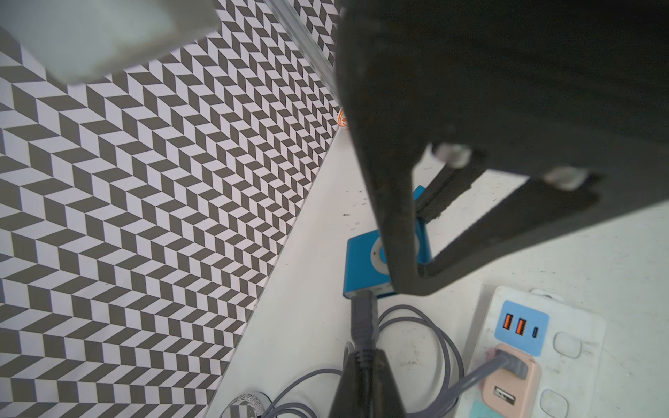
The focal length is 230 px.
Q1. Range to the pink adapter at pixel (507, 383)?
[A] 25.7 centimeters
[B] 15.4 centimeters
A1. B

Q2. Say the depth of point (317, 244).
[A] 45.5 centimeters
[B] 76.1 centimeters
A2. A

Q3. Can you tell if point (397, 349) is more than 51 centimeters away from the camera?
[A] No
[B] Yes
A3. A

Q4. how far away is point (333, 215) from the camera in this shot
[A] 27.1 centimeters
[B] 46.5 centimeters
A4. B

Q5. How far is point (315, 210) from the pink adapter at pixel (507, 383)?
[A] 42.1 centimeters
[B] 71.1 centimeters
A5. A

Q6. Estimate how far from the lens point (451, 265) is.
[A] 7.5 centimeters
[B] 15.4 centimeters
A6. A

